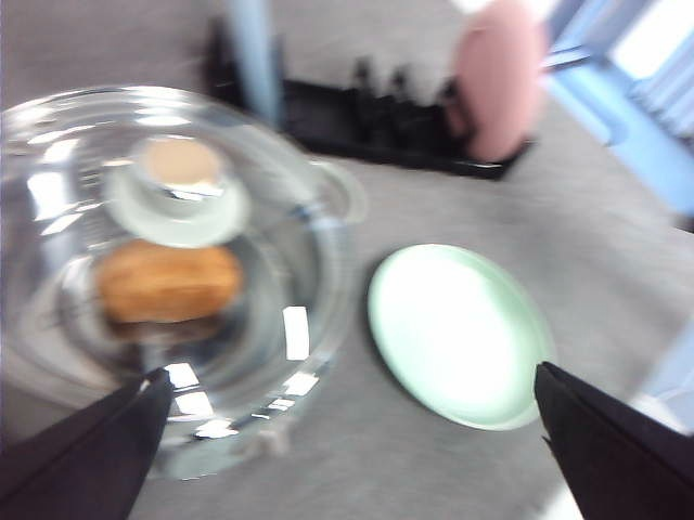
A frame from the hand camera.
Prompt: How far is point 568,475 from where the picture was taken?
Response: Seen from the camera, point 568,475 lies at a depth of 9.7 cm.

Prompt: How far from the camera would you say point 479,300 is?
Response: The z-distance from the camera to point 479,300 is 56.5 cm.

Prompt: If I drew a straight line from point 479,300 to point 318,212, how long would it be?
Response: The distance from point 479,300 to point 318,212 is 26.6 cm.

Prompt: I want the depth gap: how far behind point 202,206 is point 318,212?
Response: Point 318,212 sits deeper in the scene than point 202,206, by 10.4 cm.

